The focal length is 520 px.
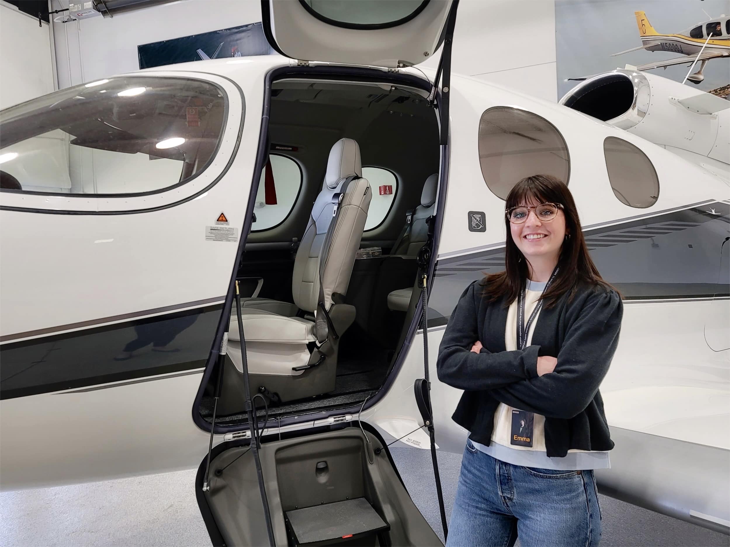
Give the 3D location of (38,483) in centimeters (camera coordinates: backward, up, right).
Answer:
(-179, -73, -113)

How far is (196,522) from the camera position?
97.3 inches

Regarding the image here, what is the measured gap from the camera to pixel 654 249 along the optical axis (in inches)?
103

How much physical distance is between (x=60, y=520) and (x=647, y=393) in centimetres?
294

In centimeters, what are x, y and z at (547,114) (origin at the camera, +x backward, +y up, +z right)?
(-261, 80, 92)

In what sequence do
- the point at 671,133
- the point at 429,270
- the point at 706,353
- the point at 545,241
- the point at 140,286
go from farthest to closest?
1. the point at 671,133
2. the point at 706,353
3. the point at 429,270
4. the point at 140,286
5. the point at 545,241

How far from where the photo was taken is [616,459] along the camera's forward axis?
6.29 ft

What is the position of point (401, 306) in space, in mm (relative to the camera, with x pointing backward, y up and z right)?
(-3285, -209, 230)

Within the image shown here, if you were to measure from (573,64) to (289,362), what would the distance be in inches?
183

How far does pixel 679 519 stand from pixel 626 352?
3.04 feet

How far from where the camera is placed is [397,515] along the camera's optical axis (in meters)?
1.94

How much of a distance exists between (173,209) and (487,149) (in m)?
1.42

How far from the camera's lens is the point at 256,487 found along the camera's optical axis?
6.36ft

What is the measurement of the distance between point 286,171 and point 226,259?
3112 millimetres

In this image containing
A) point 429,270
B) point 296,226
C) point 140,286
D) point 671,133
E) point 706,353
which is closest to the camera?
point 140,286

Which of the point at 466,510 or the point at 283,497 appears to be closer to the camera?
the point at 466,510

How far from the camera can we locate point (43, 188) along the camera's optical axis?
1673 mm

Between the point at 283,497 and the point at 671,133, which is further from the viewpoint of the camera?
the point at 671,133

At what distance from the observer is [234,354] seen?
7.61 ft

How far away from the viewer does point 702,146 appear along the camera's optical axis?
135 inches

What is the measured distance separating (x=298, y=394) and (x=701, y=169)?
2627mm

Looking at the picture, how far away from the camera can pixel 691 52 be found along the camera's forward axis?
198 inches

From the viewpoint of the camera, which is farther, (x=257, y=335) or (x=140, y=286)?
(x=257, y=335)
